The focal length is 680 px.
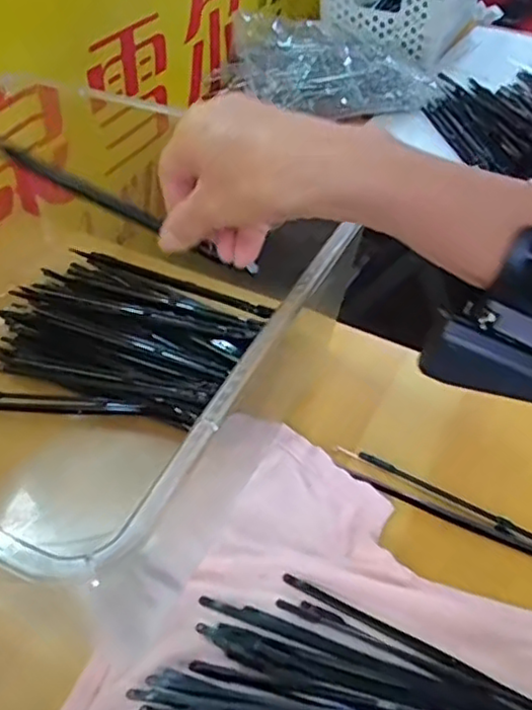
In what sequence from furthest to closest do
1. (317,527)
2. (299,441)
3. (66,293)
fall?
(66,293) → (299,441) → (317,527)

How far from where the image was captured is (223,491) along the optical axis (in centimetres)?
39.6

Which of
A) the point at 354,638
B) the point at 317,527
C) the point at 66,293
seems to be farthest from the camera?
the point at 66,293

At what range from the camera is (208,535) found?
1.238ft

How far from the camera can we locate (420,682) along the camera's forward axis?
323 millimetres

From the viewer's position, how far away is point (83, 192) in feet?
1.279

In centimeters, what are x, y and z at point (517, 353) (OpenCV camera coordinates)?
(10.9, -0.1, 29.1)

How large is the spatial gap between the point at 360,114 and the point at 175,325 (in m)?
0.487

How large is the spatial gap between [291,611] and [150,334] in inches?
7.91

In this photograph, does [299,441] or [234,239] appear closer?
[234,239]

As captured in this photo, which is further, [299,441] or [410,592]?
[299,441]

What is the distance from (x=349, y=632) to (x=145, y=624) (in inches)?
3.97

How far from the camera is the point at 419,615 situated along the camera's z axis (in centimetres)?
34.9

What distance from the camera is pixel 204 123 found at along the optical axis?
306 millimetres

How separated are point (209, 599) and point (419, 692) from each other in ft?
0.361

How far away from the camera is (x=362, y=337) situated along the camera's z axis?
49.9 cm

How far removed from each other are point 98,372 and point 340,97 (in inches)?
20.42

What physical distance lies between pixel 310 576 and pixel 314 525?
0.030 meters

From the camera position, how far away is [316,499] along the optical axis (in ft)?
1.300

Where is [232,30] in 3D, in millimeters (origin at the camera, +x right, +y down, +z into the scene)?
(-42, -404, 825)

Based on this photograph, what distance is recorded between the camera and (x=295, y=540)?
1.240ft

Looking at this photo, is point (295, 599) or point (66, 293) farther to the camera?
point (66, 293)

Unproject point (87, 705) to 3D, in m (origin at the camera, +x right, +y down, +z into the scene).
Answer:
(-0.081, 0.159, 0.320)
